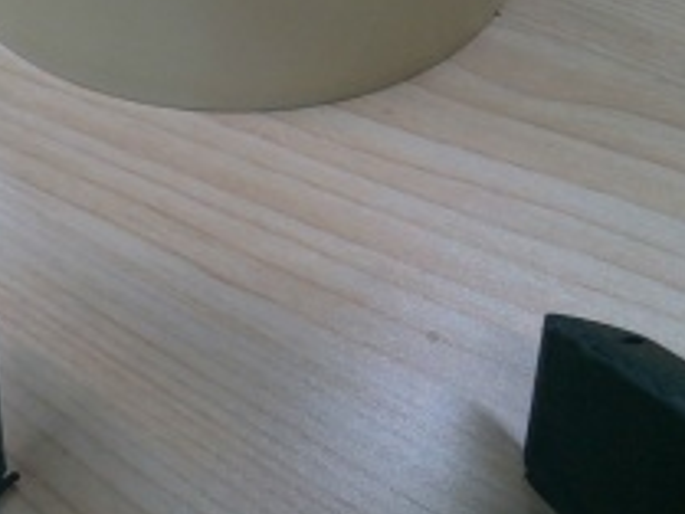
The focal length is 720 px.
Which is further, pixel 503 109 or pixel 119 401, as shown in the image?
pixel 503 109

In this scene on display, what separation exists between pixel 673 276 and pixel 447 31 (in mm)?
60

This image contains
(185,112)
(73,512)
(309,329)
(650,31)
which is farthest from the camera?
(650,31)

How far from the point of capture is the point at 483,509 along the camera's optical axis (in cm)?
10.3

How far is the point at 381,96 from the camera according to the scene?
0.478 feet

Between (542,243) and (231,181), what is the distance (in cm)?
5.5

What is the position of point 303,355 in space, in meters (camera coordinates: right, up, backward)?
(-0.007, -0.015, -0.112)

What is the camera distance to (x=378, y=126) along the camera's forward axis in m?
0.141

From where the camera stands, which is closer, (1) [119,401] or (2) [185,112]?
(1) [119,401]

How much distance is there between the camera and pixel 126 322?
10.9cm

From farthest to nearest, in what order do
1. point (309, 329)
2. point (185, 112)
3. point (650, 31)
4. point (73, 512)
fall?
point (650, 31) → point (185, 112) → point (309, 329) → point (73, 512)

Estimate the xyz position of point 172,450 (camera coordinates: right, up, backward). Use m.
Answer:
(-0.025, -0.028, -0.100)

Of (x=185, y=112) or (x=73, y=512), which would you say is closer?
(x=73, y=512)

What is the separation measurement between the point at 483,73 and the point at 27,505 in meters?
0.118

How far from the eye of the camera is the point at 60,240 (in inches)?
4.55

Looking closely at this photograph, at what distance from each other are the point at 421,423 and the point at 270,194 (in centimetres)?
4.8

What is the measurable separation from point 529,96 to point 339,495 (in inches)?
3.54

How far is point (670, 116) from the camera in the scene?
0.154 metres

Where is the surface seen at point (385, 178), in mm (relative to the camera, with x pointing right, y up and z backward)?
(7, 14, -134)

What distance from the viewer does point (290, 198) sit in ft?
0.421

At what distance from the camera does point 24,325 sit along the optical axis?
4.17 inches

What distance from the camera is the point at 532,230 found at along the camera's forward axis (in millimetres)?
133
